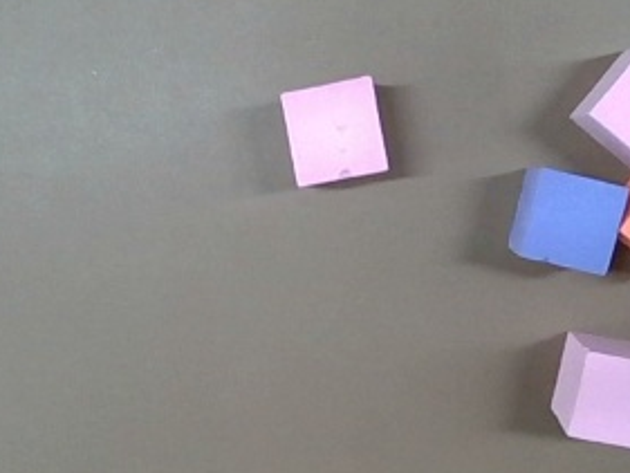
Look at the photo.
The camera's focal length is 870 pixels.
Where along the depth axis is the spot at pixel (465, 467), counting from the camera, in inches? That's 25 inches.
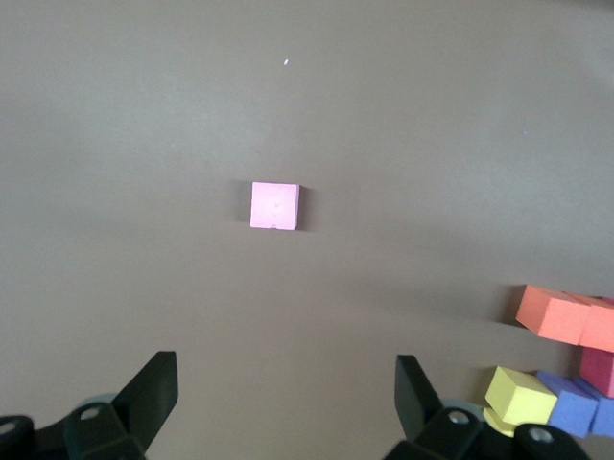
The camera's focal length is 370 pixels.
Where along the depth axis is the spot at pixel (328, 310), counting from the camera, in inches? That's 23 inches.
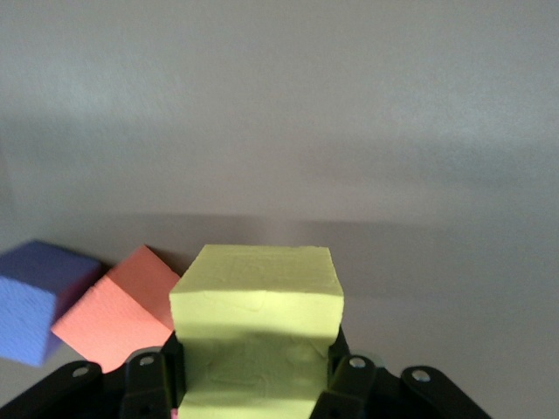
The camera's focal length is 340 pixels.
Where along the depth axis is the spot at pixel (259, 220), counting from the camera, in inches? That's 11 inches.
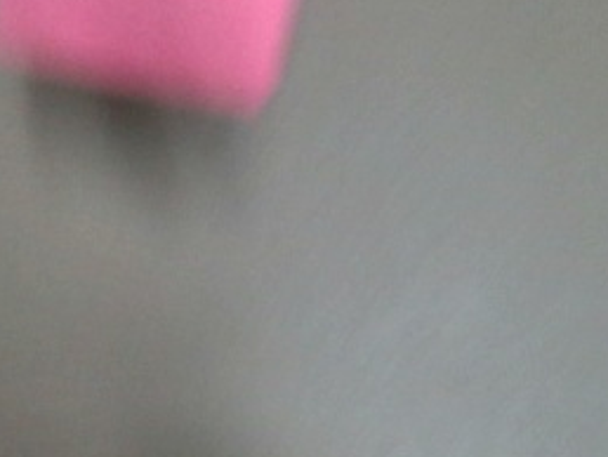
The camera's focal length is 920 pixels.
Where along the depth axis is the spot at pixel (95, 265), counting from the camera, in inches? That's 11 inches.
